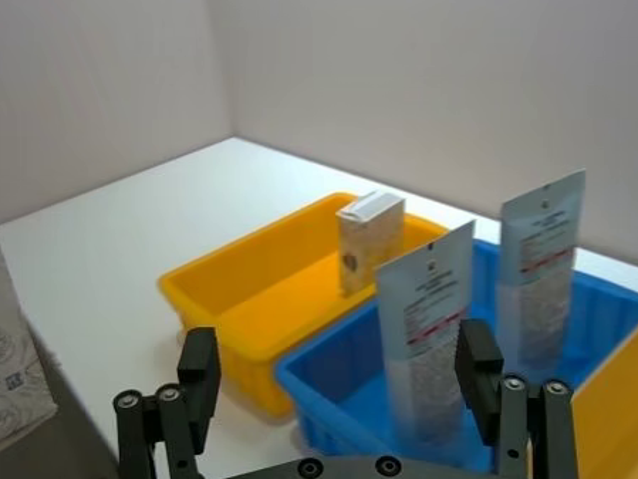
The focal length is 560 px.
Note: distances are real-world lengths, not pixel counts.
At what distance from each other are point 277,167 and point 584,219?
464 millimetres

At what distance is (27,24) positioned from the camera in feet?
2.679

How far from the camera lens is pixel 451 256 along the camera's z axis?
1.030 feet

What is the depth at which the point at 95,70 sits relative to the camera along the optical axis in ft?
2.943

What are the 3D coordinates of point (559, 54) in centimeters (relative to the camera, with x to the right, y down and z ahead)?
(22.1, -17.0, 52.5)

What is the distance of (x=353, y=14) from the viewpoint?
708 mm

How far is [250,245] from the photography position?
56.3 cm

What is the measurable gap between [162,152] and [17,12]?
0.305m

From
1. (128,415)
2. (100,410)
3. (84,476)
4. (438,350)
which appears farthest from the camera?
(84,476)

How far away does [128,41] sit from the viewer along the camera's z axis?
91.3cm

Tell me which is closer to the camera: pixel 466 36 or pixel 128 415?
pixel 128 415

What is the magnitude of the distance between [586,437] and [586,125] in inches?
13.34

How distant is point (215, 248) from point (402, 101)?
298 mm

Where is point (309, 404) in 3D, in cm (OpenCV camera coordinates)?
(-0.7, 10.8, 35.9)

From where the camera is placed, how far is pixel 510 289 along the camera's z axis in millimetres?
372

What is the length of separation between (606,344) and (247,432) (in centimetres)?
28.8

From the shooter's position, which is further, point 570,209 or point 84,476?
point 84,476

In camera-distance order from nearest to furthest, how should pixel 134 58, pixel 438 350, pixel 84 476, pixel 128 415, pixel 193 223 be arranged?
pixel 128 415 < pixel 438 350 < pixel 193 223 < pixel 134 58 < pixel 84 476

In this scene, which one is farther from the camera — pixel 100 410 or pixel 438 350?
pixel 100 410

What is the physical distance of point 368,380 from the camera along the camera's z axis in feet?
1.506

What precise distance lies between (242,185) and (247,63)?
0.748 ft

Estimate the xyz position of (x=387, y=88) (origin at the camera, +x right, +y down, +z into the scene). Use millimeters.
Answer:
(86, -190, 722)

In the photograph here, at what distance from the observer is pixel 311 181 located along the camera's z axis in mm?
829
